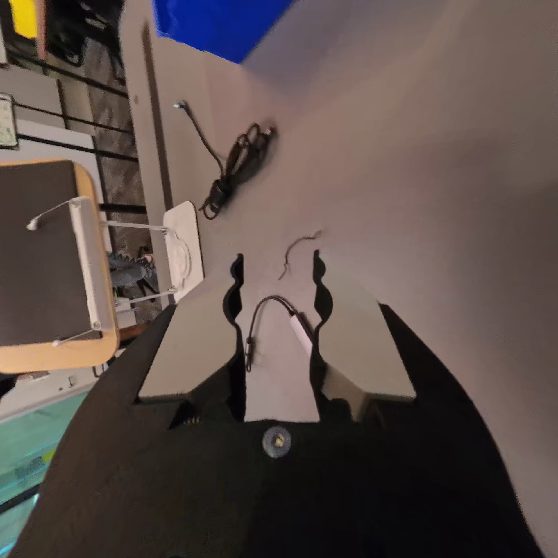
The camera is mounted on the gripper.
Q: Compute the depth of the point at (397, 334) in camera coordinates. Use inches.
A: Approx. 3.1 in
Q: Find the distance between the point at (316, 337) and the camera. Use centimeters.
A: Approx. 7.9 cm
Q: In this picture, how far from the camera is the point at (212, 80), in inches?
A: Approx. 14.2 in
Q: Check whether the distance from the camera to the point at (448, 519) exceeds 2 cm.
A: Yes
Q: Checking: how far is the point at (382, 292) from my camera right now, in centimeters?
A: Approx. 22.2 cm
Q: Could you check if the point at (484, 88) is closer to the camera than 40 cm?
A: Yes
